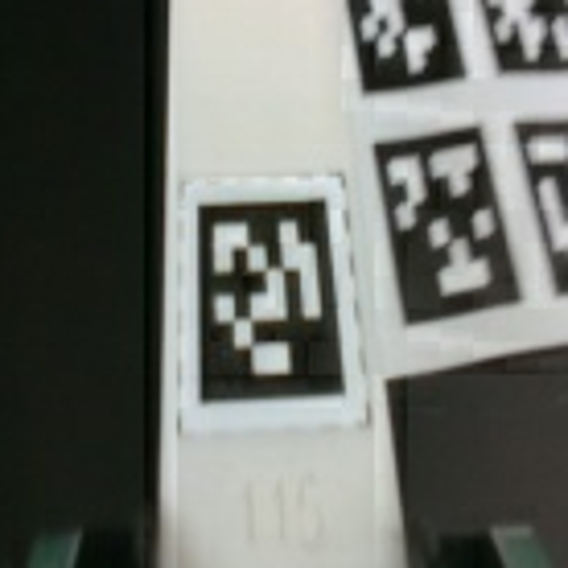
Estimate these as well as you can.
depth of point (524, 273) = 263 mm.
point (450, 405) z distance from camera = 241 mm.
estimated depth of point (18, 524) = 203 mm.
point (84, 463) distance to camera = 212 mm.
